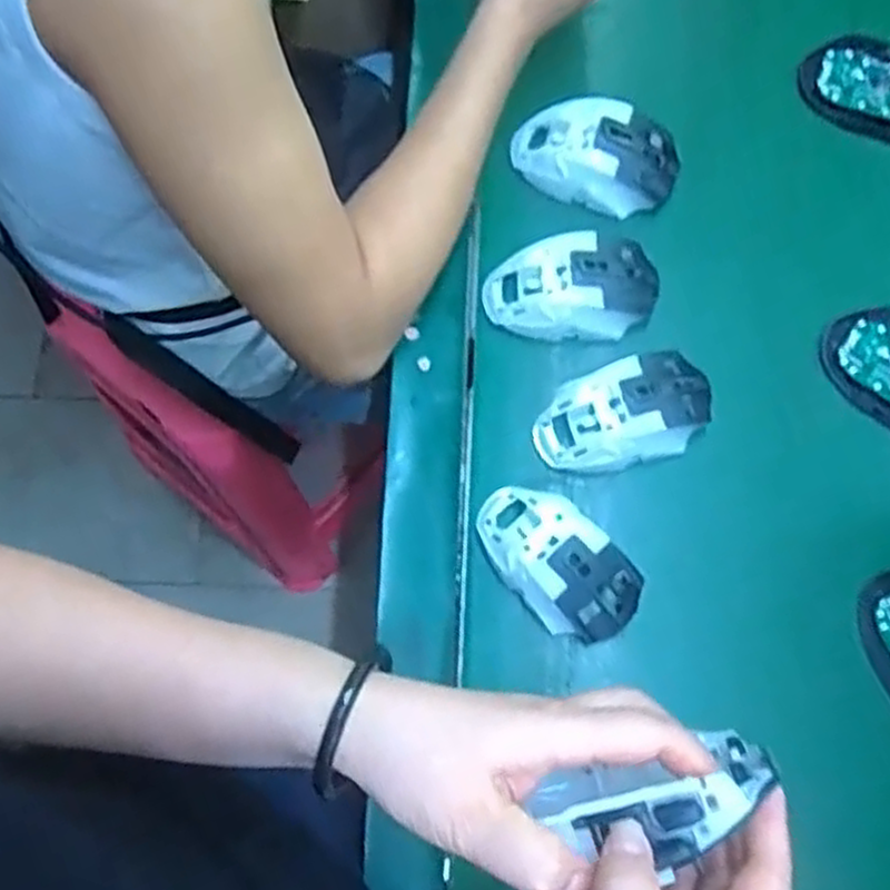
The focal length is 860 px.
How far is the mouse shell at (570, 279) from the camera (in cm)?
58.3
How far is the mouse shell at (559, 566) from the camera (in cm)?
54.9
